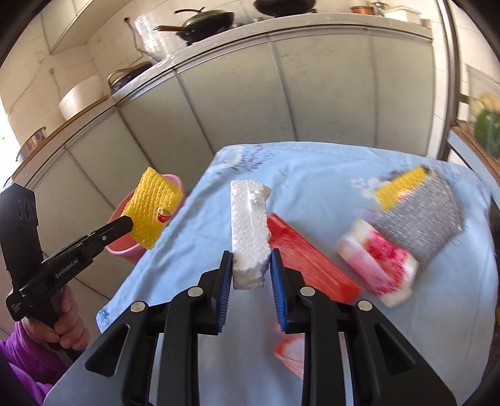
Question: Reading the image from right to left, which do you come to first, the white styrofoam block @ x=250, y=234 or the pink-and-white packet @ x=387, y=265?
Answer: the pink-and-white packet

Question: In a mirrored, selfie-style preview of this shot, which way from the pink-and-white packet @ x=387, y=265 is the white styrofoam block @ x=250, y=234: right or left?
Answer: right

